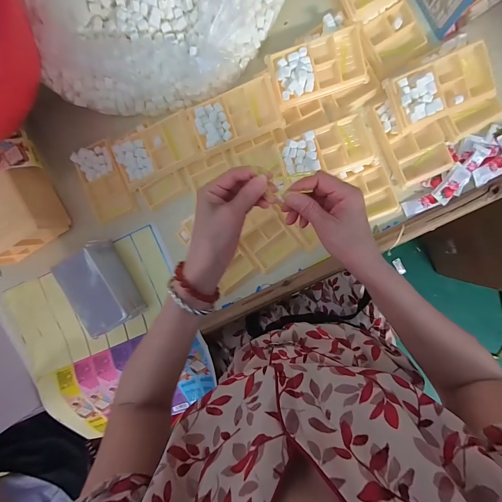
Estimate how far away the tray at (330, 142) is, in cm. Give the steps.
Edges: (285, 171), (373, 138)
Actual span ≈ 14.1 cm
Span in pixels = √((373 - 285)² + (171 - 138)²) = 94 px
Focal length ≈ 270 px
Distance from the camera = focal length × actual span / span in pixels = 270 × 14.1 / 94 = 40.5 cm
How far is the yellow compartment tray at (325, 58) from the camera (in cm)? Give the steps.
Edges: (273, 82), (363, 51)
Actual span ≈ 14.1 cm
Span in pixels = √((363 - 273)² + (82 - 51)²) = 95 px
Distance from the camera = focal length × actual span / span in pixels = 270 × 14.1 / 95 = 40.1 cm
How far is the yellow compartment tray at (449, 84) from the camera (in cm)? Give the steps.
Edges: (395, 120), (493, 77)
Actual span ≈ 15.1 cm
Span in pixels = √((493 - 395)² + (120 - 77)²) = 107 px
Distance from the camera = focal length × actual span / span in pixels = 270 × 15.1 / 107 = 38.1 cm
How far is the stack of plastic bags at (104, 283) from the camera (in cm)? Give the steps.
Edges: (78, 251), (121, 325)
Actual span ≈ 14.2 cm
Span in pixels = √((121 - 78)² + (325 - 251)²) = 86 px
Distance from the camera = focal length × actual span / span in pixels = 270 × 14.2 / 86 = 44.6 cm
